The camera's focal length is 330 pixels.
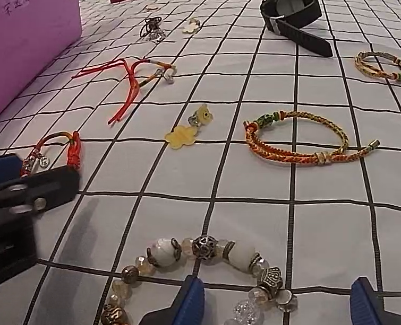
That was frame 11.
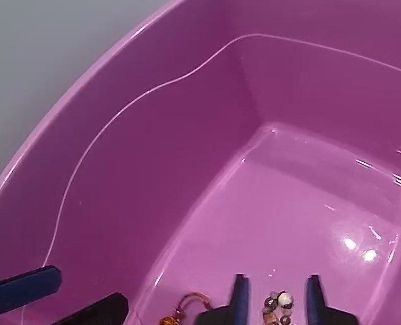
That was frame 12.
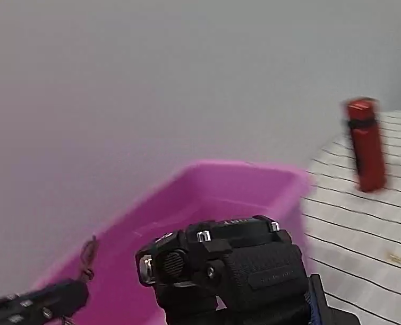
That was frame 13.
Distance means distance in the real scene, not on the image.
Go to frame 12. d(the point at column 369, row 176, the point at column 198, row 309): 209mm
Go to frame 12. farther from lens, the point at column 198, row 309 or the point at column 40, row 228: the point at column 198, row 309
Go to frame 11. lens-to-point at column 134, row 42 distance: 386mm
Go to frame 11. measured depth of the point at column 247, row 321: 109mm
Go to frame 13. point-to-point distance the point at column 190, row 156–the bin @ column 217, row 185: 116mm
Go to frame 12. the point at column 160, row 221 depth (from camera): 301mm
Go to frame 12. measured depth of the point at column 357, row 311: 224mm
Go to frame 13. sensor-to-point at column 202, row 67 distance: 610mm
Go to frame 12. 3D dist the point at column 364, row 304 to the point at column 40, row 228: 259mm
